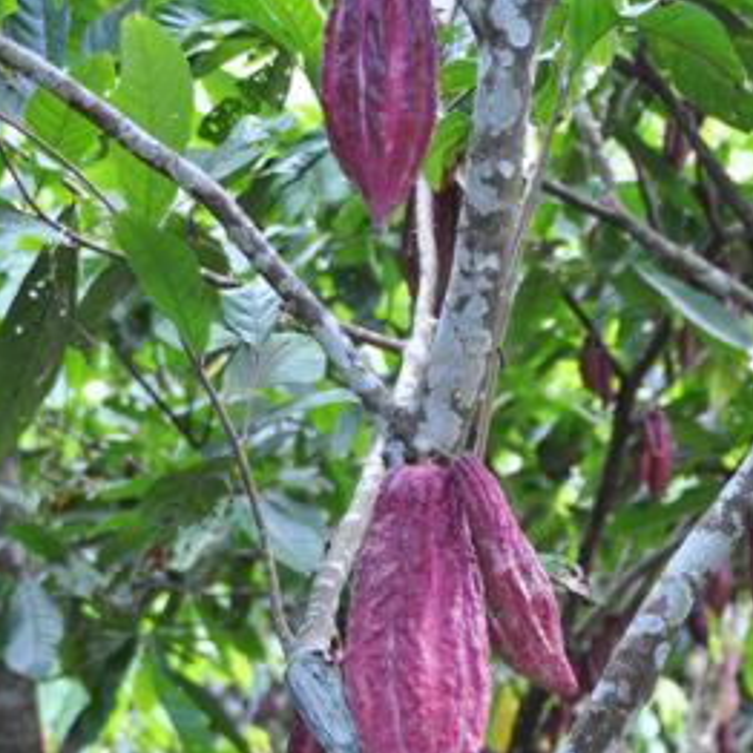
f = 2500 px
Does the green leaf near column 30, row 346 lie farther from the camera than the ripe cacao pod near column 418, row 648?
=> Yes
How much distance separates the camera from the twig near column 251, row 498, in meters? A rough figure will do.
=> 1.7
What's the depth to the spot at column 524, row 619, in meters? A rough figure will do.
=> 1.4
Depth estimate for the spot at column 70, row 136, please. [meters] A rough figure will do.
=> 1.8
Compute the norm of the vector from the green leaf near column 30, row 346 to the spot at column 464, row 559. [meters] A rough figure will do.
=> 0.6
If I'm looking through this camera, how far away is the spot at column 464, row 559, in meters? A rough figure will do.
=> 1.4
